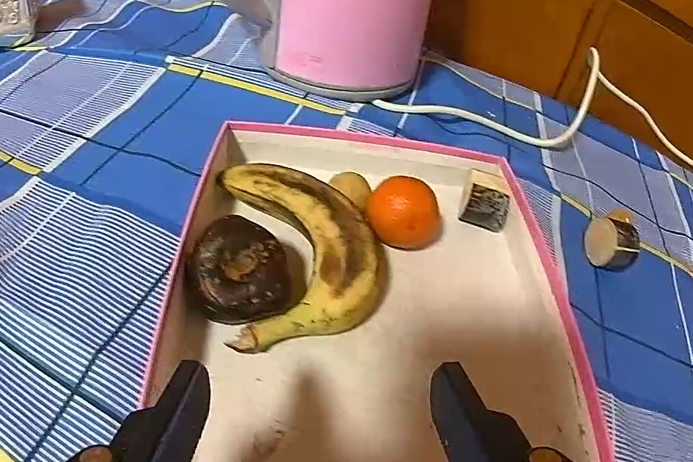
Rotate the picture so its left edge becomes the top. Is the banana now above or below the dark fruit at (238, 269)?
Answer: below
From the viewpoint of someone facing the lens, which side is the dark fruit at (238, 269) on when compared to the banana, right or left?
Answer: right
